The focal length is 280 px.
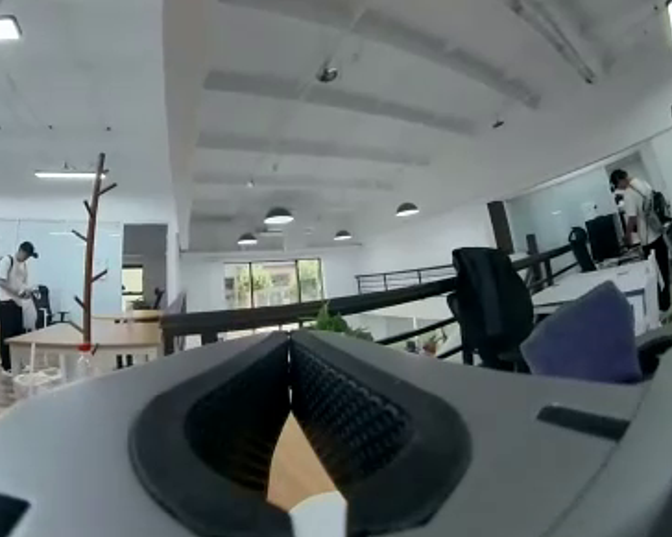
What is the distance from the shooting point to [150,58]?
2.124 m

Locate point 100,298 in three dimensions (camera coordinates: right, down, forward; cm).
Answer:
(-410.1, 75.4, 401.4)

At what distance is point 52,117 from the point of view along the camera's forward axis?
2428mm

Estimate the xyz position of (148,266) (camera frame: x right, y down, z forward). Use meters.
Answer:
(-3.542, 0.113, 4.663)

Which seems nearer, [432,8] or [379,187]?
[432,8]

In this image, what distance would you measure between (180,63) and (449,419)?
1.545 meters

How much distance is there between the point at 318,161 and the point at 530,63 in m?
4.169

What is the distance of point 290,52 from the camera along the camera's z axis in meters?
2.581

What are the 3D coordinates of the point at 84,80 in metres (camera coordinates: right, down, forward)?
(-3.112, -2.192, 2.055)

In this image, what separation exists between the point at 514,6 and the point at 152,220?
641.7cm

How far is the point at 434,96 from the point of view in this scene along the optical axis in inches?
154.76

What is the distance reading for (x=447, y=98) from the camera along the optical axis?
4023 mm

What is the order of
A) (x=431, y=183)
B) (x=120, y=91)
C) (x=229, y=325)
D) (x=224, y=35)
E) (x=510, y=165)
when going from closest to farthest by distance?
(x=229, y=325), (x=224, y=35), (x=120, y=91), (x=510, y=165), (x=431, y=183)

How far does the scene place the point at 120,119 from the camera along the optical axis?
300.3 centimetres

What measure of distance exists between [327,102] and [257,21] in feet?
5.643

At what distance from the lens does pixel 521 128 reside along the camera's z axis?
504.3cm

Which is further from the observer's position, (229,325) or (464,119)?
(464,119)

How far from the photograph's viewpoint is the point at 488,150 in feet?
19.444

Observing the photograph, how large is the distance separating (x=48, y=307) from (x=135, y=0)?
5022 mm

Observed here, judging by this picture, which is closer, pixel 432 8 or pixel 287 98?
pixel 432 8

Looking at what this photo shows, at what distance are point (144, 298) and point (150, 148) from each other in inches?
112.46

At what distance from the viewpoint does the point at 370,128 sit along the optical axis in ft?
15.150

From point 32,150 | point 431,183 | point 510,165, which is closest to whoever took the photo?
point 32,150
